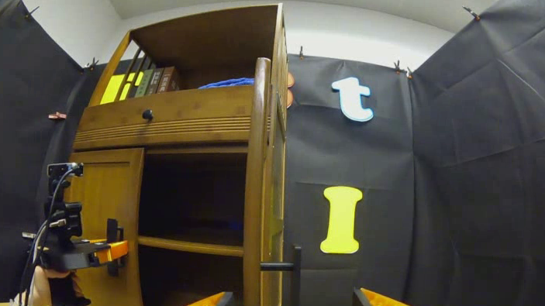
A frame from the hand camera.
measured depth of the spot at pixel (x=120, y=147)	20.5 inches.
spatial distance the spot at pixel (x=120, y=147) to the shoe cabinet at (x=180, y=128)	6.8 inches.
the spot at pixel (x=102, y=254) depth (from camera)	12.9 inches.
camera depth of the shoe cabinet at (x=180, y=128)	20.1 inches.
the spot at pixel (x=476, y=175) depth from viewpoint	25.1 inches.
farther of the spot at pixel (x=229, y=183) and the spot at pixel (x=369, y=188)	The spot at pixel (x=369, y=188).
